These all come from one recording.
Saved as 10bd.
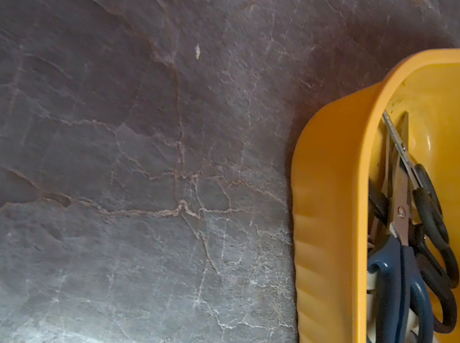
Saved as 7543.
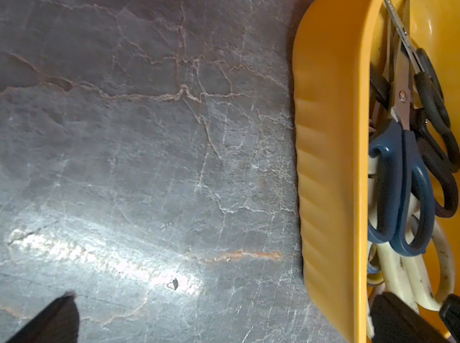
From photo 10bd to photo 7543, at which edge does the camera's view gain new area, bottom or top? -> bottom
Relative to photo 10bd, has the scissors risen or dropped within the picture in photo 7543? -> risen
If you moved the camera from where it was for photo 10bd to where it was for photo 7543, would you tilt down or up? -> down
